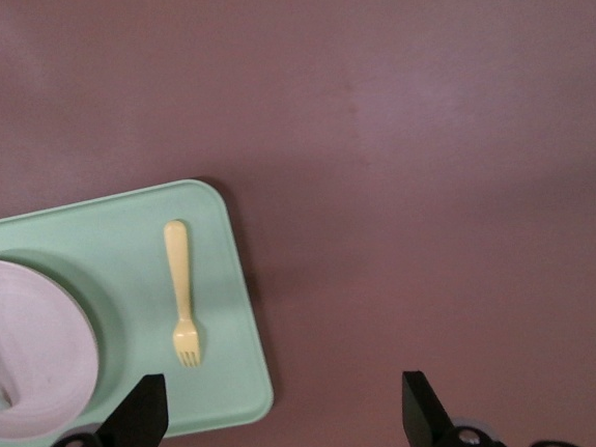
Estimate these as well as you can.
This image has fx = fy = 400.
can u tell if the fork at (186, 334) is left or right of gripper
left
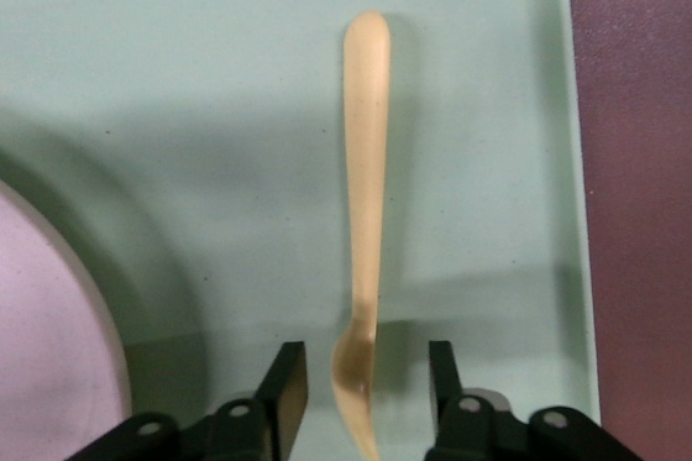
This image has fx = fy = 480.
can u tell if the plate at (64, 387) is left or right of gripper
left
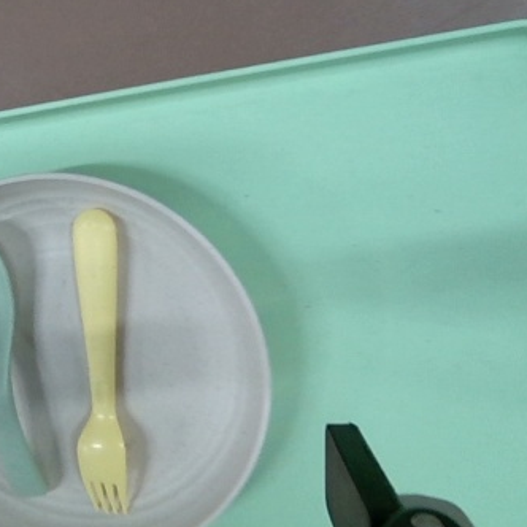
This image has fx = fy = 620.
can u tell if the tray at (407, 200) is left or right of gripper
right
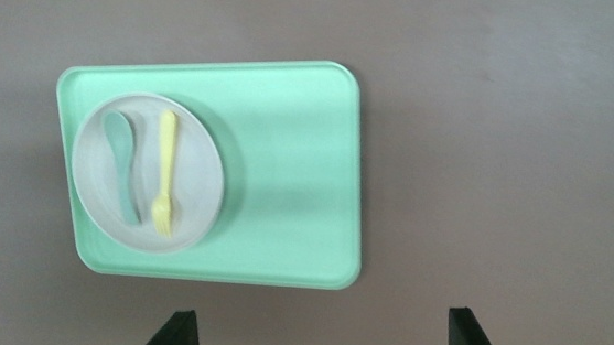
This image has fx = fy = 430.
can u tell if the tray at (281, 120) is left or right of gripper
left
